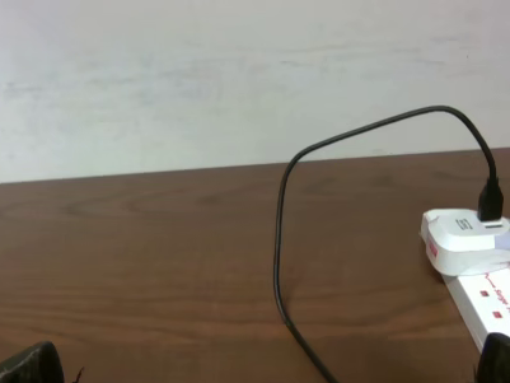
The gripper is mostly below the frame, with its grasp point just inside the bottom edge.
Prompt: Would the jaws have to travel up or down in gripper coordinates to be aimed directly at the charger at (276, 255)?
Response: down

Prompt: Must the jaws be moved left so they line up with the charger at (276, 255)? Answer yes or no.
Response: no

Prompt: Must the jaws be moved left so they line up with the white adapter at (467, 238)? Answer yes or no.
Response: no

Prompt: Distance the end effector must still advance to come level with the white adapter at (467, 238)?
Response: 214mm

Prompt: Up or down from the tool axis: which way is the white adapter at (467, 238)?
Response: down

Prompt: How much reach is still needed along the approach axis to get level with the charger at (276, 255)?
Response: 282mm

